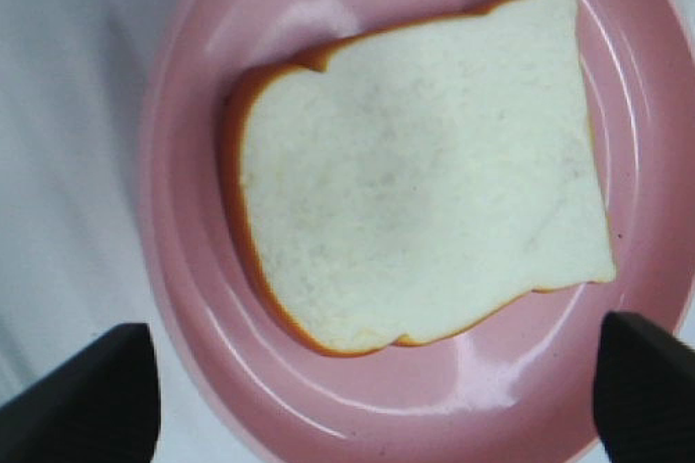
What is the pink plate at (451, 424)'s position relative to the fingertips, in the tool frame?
Right 3.0cm, down 9.6cm, forward 9.9cm

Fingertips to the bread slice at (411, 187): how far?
9.4cm

